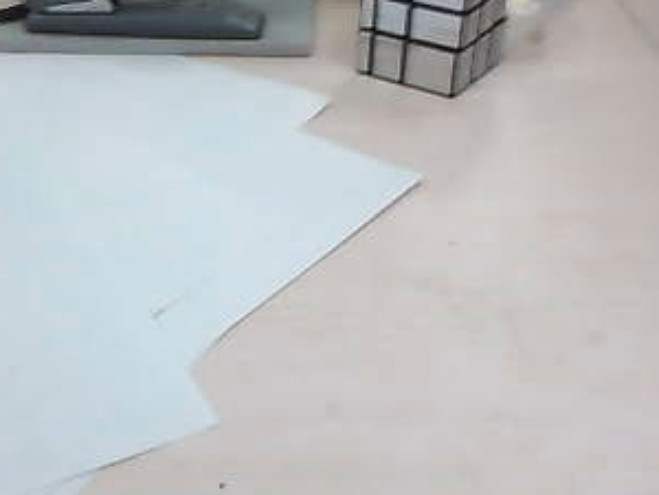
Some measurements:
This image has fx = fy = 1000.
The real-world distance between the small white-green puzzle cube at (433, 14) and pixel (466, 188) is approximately 11 centimetres.
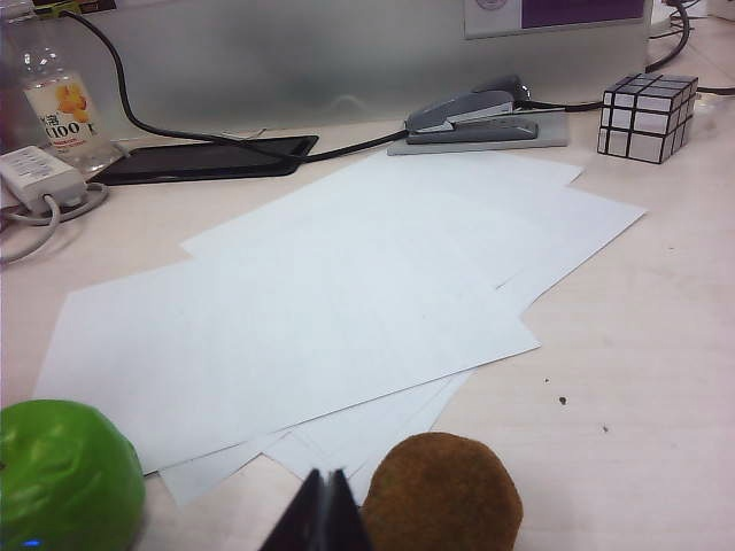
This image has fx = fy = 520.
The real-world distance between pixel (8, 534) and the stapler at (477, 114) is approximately 50 centimetres.
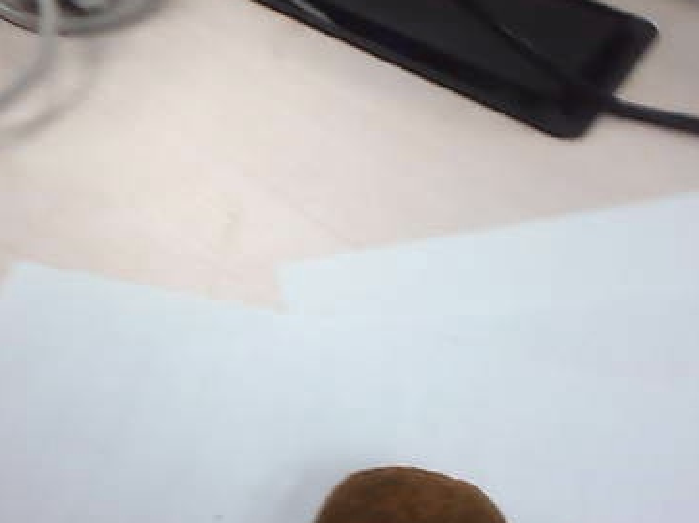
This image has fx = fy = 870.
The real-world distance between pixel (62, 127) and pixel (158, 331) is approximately 12 centimetres.
